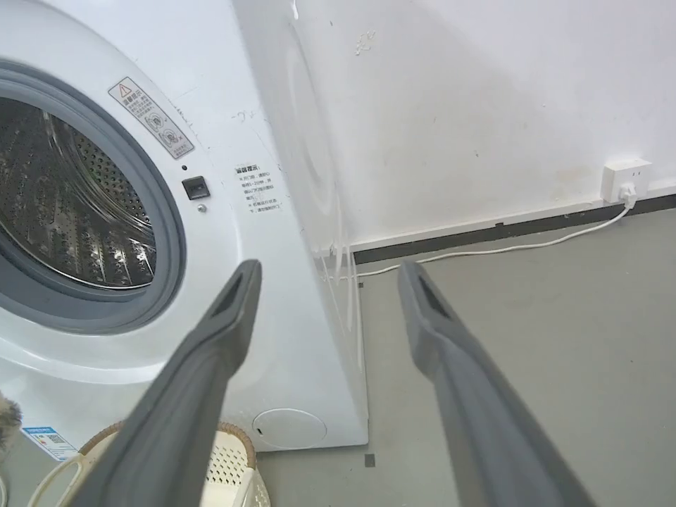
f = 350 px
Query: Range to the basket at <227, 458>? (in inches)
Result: 19.5 in.
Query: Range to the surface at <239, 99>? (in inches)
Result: 10.9 in.
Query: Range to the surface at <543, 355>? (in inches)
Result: 25.4 in.
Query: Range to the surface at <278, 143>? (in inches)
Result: 11.8 in.
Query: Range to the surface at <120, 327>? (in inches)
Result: 17.5 in.
